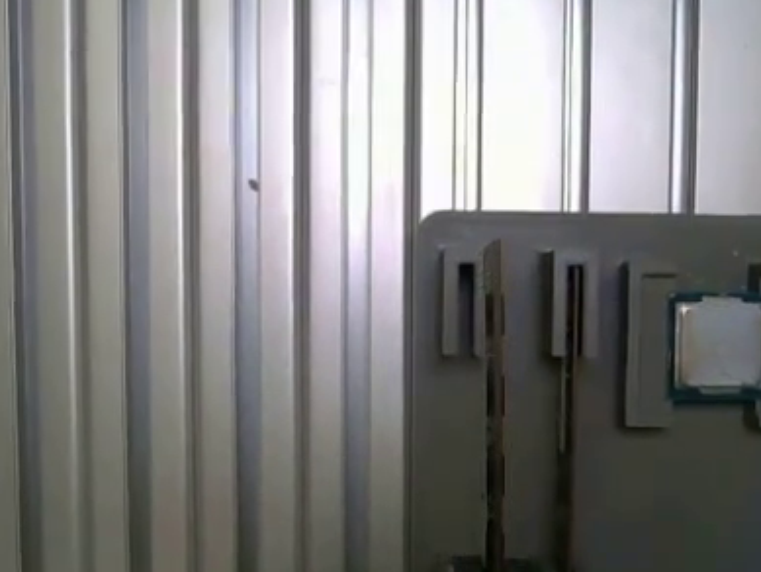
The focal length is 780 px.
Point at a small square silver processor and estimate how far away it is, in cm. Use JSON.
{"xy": [718, 328], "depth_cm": 26.2}
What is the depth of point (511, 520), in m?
0.275
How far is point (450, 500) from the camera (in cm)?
27.5
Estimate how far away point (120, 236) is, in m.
0.275
